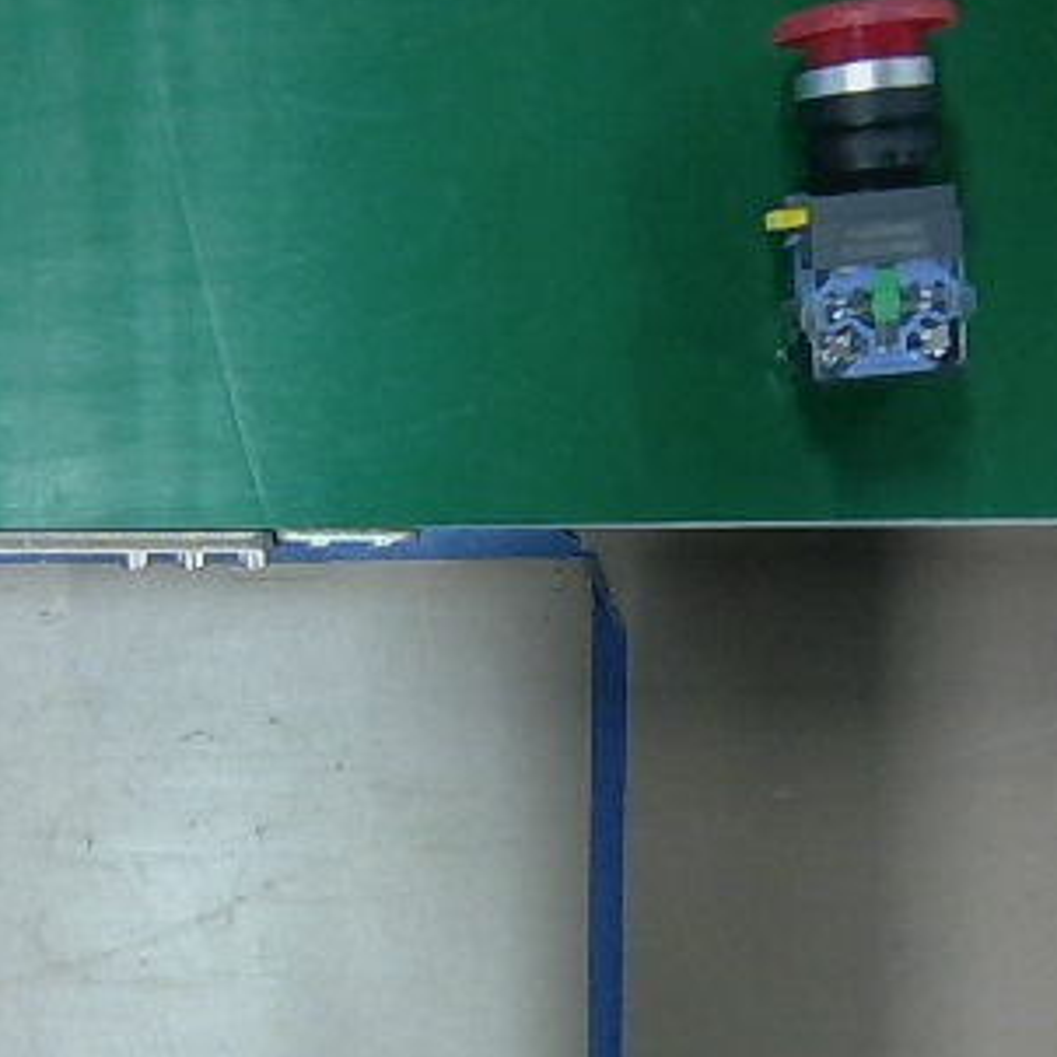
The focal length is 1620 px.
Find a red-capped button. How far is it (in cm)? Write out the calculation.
Pixel: (855, 29)
Edge pixels: (774, 41), (955, 16)
Apparent size = √((955 - 774)² + (41 - 16)²) = 183 px
True size ≈ 3.8 cm
Distance from the camera = focal length × true size / apparent size = 1620 × 3.8 / 183 = 33.6 cm
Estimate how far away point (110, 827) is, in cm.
47.2
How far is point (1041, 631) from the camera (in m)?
0.463
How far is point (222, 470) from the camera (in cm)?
38.0
